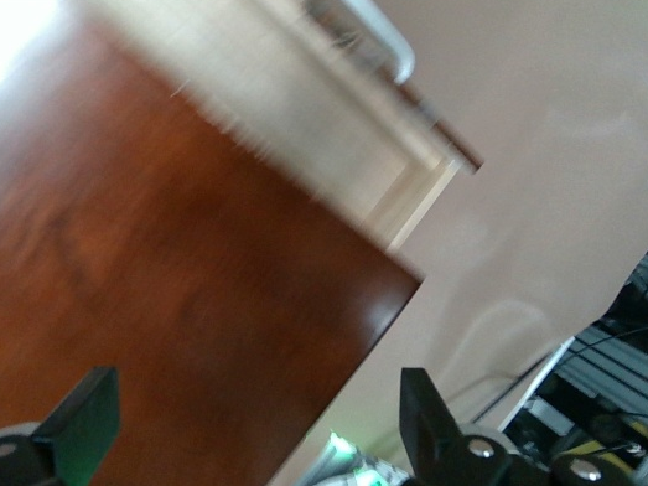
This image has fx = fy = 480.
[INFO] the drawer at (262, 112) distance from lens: 38.1cm.
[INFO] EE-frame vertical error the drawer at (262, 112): Up 11.6cm.
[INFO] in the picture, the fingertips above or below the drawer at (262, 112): Below.
